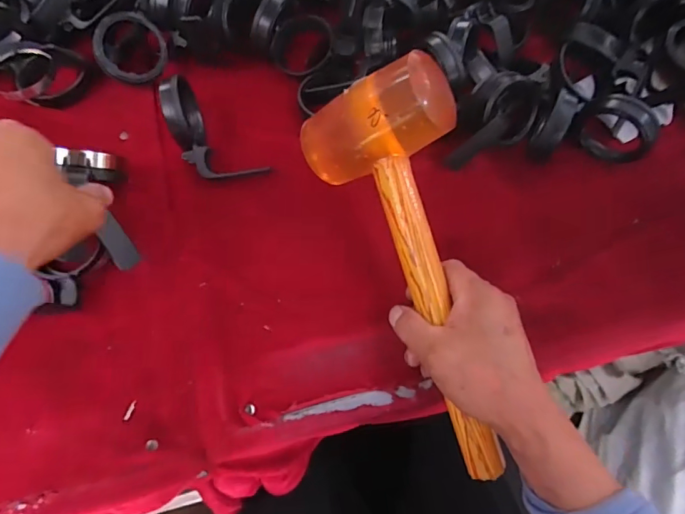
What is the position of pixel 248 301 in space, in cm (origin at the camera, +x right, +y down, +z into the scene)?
(-8.4, 4.0, 41.5)

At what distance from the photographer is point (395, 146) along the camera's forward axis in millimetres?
367

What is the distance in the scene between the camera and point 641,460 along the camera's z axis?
889mm

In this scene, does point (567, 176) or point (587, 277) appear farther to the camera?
point (567, 176)

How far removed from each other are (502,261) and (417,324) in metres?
0.141

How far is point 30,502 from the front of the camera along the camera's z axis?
34.8 centimetres

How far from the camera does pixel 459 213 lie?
473 millimetres

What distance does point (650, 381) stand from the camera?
0.964m

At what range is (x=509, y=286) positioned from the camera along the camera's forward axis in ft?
1.415

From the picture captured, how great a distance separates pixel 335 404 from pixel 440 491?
6.08 inches

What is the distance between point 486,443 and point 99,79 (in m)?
0.537

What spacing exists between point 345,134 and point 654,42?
430 mm

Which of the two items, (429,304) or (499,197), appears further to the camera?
(499,197)

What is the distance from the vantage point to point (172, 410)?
1.231ft

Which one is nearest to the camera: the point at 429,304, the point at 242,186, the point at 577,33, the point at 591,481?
the point at 591,481

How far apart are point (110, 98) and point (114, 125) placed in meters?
0.039

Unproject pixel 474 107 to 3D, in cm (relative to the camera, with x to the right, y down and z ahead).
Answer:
(13.1, -14.9, 46.0)

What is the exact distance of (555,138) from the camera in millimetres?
438

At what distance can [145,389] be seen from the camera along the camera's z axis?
1.249 ft

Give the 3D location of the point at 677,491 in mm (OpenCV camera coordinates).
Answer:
(599, 419, 828)

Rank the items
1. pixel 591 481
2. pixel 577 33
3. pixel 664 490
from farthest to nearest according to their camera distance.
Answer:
1. pixel 664 490
2. pixel 577 33
3. pixel 591 481

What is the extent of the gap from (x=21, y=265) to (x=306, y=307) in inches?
8.43

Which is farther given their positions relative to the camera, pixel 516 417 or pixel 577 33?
pixel 577 33
